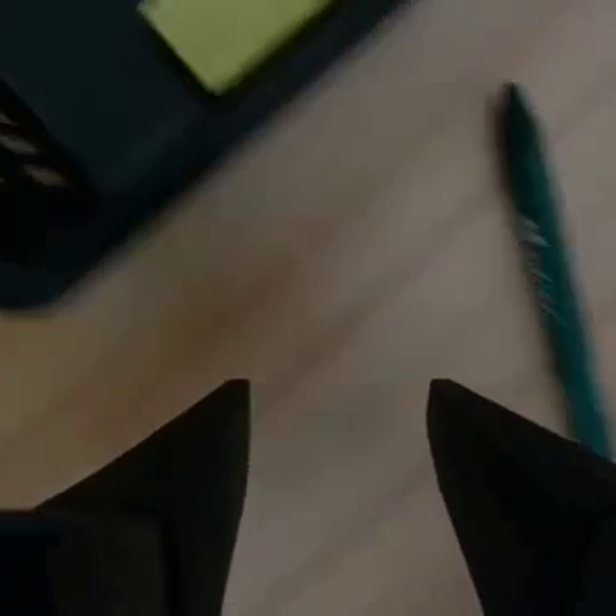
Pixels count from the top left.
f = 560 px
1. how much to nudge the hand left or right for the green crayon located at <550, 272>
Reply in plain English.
Relative to the jaws, the side-to-side position of the green crayon located at <550, 272> is 47 millimetres right.
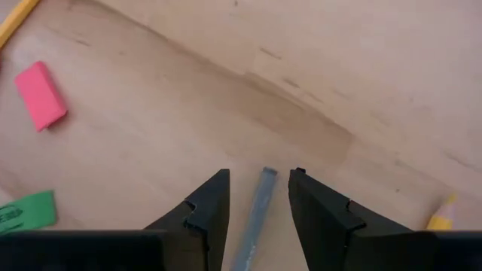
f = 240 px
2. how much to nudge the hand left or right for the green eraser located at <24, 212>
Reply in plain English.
Relative to the jaws, the side-to-side position of the green eraser located at <24, 212> is 139 millimetres left.
